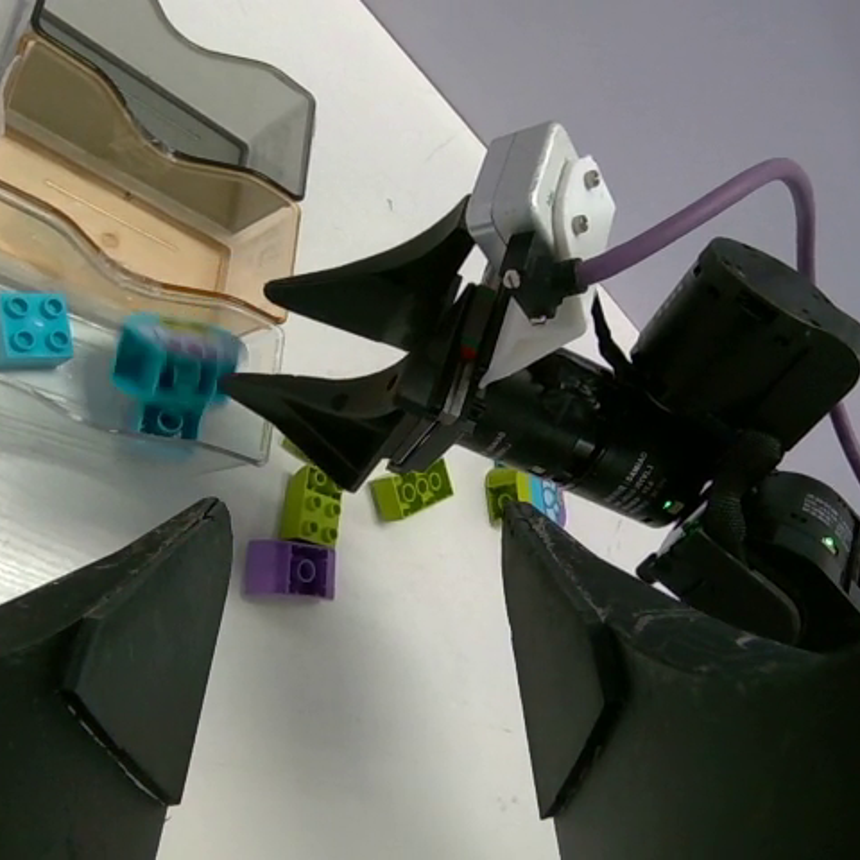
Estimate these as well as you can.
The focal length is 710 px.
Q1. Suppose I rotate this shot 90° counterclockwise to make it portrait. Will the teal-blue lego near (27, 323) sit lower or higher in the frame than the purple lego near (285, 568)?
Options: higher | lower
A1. lower

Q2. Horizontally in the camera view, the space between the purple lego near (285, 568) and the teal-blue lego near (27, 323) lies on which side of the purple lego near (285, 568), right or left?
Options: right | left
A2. left

